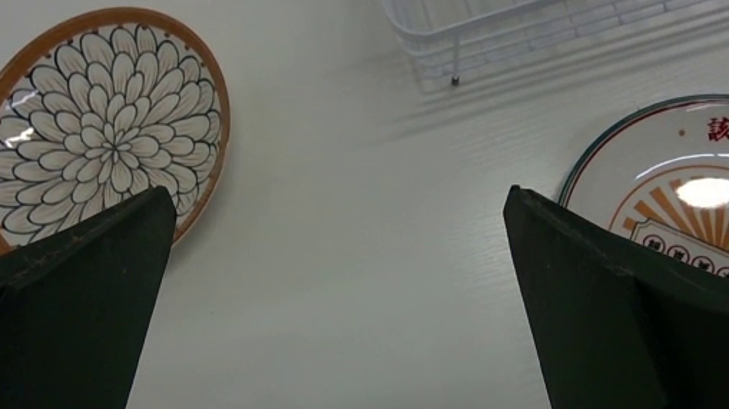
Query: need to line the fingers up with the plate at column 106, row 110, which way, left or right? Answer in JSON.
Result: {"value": "left"}
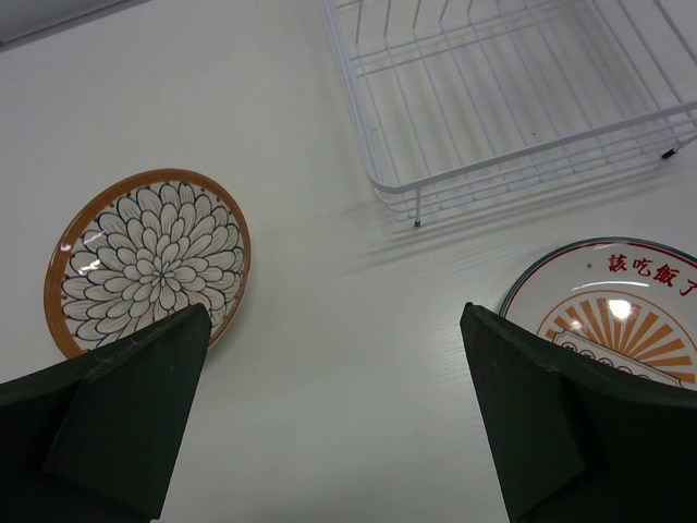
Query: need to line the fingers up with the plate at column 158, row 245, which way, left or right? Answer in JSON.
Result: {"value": "left"}
